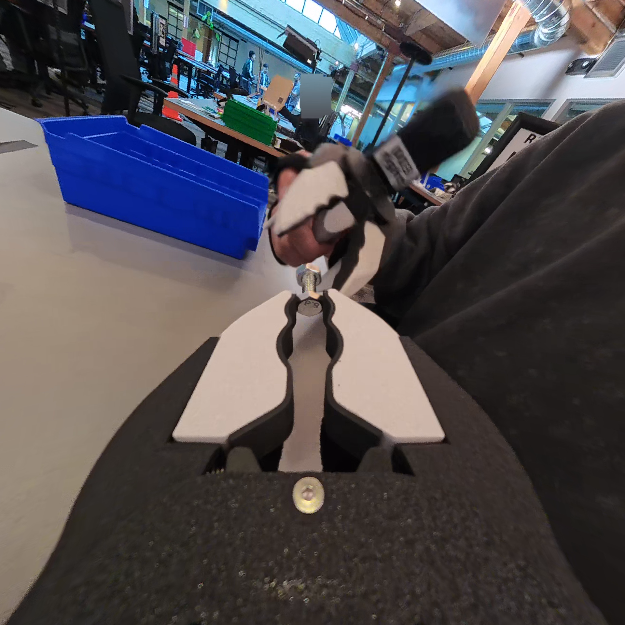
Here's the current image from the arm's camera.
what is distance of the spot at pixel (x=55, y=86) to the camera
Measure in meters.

2.736 meters.

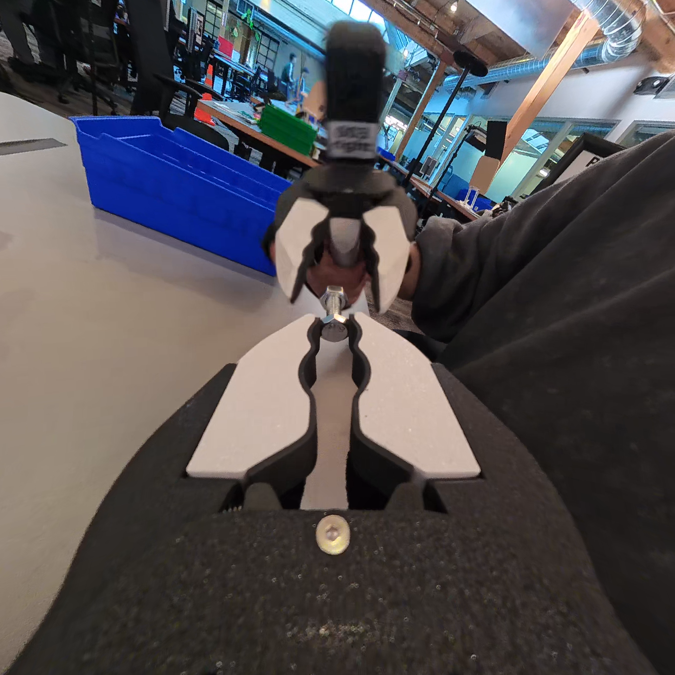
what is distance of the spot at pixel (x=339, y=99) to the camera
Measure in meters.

0.193 meters.

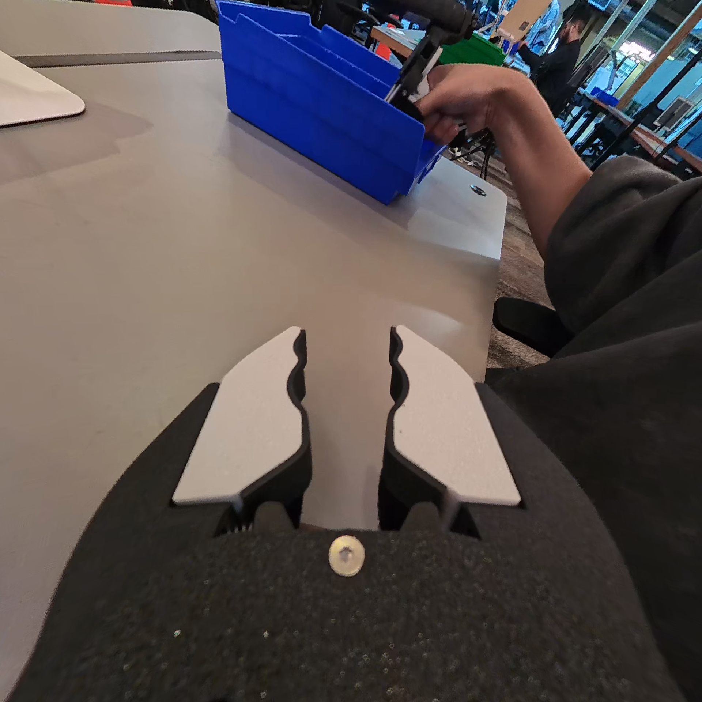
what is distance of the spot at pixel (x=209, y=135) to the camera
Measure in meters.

0.363 meters.

